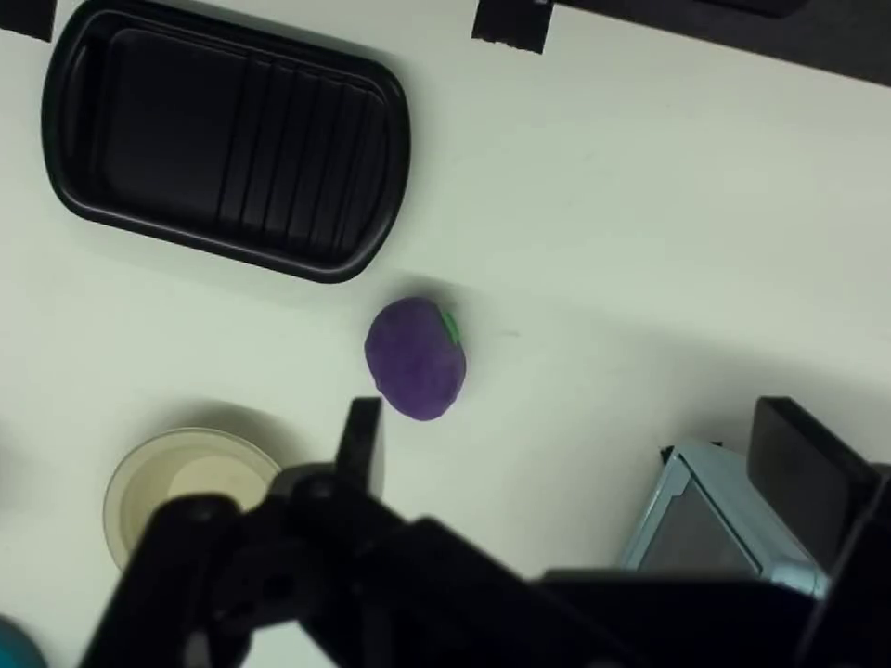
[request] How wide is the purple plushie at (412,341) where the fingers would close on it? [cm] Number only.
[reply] 6
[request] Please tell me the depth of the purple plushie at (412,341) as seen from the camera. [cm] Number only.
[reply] 45
